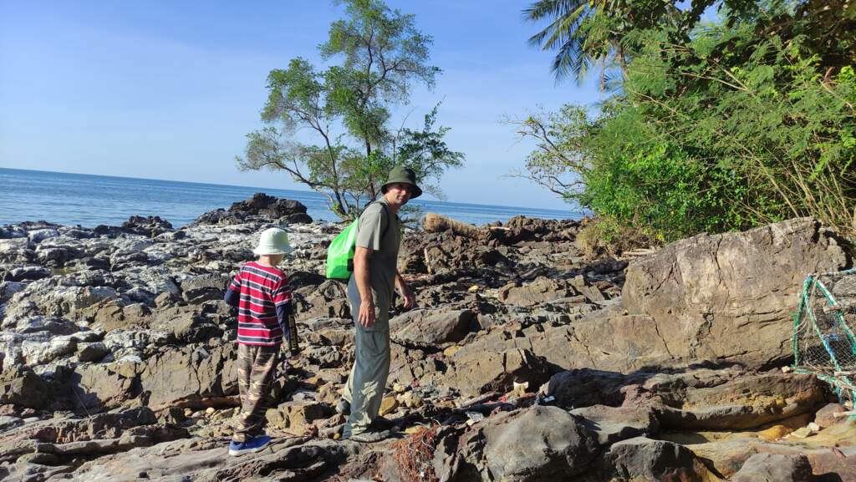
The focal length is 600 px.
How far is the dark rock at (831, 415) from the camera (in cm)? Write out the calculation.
Edges: (815, 417), (845, 416)
Actual size: about 23.2 cm
Apparent size = sqrt((845 - 815)^2 + (417 - 416)^2) = 30 px
Distance = focal length * actual size / apparent size = 600 * 23.2 / 30 = 464.0 cm
